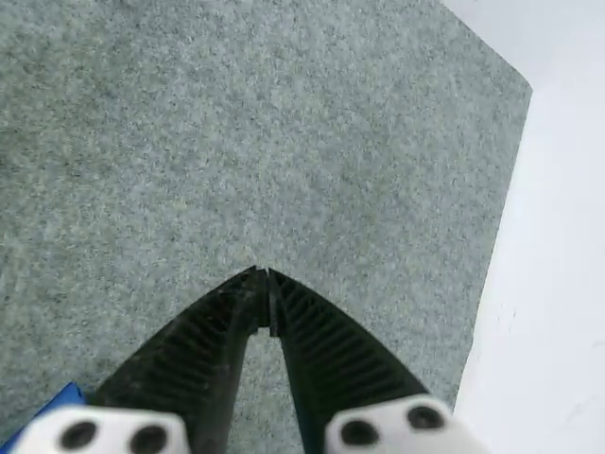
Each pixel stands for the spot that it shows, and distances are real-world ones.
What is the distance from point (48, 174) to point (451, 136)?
0.335m

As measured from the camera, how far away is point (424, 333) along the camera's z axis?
395mm

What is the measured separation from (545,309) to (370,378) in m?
0.349

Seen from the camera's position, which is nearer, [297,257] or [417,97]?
[297,257]

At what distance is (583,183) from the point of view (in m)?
0.378

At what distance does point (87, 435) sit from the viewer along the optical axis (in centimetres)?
7.3

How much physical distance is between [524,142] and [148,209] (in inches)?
14.44

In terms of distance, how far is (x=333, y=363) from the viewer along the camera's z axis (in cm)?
9.4

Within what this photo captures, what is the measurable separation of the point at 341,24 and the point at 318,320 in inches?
11.92

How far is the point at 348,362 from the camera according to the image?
94 mm

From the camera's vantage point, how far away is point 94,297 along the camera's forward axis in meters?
0.264

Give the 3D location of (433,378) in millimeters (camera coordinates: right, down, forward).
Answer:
(127, 147, 401)

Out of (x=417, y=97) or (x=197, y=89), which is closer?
(x=197, y=89)

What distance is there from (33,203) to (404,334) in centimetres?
30.3

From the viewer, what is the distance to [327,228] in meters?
0.344

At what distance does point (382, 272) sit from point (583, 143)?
21.7 centimetres

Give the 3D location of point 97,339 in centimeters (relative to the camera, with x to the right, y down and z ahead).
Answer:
(-12.2, 7.3, 26.6)

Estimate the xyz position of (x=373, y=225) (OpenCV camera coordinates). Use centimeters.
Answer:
(6.6, 0.4, 36.6)

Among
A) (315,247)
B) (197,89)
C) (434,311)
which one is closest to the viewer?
(197,89)

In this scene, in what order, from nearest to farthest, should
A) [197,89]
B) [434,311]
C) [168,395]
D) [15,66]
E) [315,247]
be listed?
1. [168,395]
2. [15,66]
3. [197,89]
4. [315,247]
5. [434,311]

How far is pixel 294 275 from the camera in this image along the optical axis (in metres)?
0.329

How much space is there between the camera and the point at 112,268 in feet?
0.881
